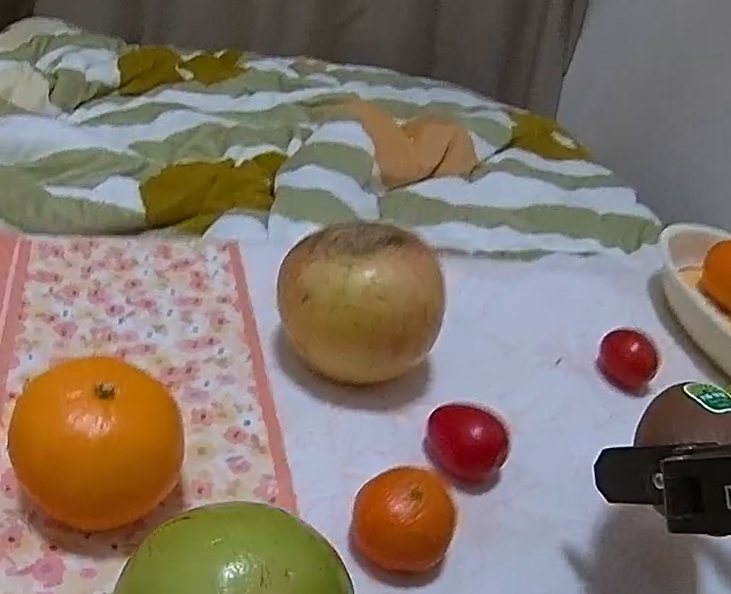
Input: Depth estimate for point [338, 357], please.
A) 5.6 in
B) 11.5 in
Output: B
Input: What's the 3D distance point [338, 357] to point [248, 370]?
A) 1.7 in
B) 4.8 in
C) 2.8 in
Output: A
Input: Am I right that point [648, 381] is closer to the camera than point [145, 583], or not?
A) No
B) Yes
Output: A
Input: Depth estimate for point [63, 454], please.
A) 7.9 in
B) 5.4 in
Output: A
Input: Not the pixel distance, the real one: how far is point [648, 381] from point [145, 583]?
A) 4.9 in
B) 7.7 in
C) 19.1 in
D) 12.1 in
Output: D
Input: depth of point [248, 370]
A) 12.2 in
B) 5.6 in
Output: A
